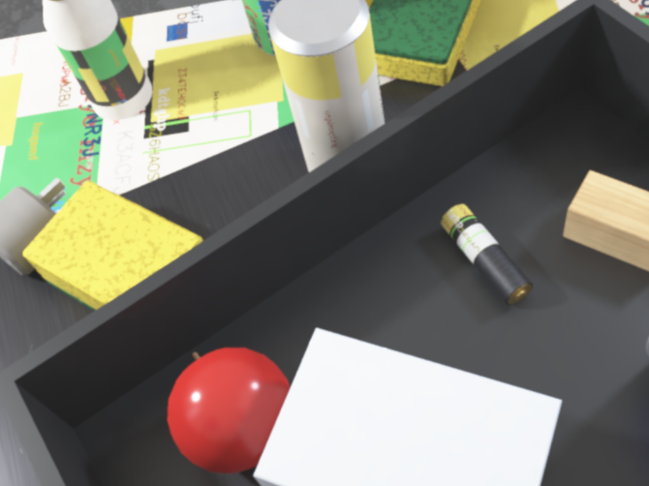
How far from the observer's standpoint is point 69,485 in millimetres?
377

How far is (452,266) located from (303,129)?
0.119m

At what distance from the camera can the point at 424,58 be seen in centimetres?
54.1

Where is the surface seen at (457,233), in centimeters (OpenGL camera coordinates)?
(7.8, 0.5, -47.6)

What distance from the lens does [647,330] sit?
1.452 feet

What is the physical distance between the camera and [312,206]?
451mm

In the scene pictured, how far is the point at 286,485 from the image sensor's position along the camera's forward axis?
350 millimetres

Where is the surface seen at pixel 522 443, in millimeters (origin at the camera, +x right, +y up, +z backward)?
(84, -85, -344)

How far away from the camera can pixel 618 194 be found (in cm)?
45.6

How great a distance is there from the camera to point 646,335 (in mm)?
441

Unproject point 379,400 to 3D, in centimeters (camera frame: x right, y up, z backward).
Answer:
(2.4, -7.0, -36.4)

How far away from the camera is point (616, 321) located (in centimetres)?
44.8

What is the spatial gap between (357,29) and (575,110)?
18.5 centimetres

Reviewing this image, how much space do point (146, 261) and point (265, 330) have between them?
8.0cm

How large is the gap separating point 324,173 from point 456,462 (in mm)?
172

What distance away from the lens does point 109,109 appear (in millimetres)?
582
